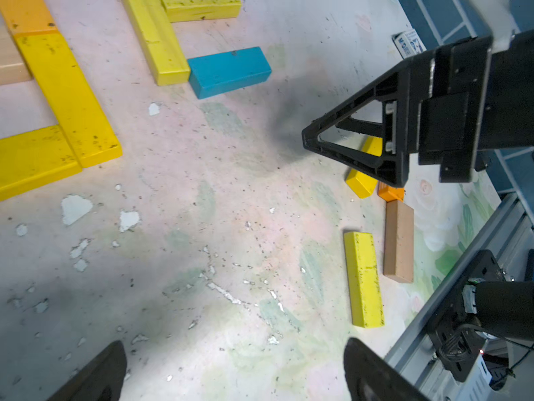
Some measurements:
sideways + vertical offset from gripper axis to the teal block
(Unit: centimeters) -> 0.7 cm left, then 10.5 cm up
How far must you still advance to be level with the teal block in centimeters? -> 18.6 cm
